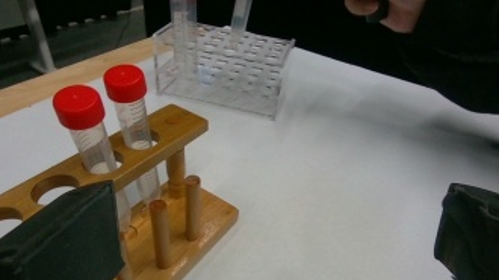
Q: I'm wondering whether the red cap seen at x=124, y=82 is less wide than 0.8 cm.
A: No
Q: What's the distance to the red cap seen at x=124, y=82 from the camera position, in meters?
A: 0.166 m
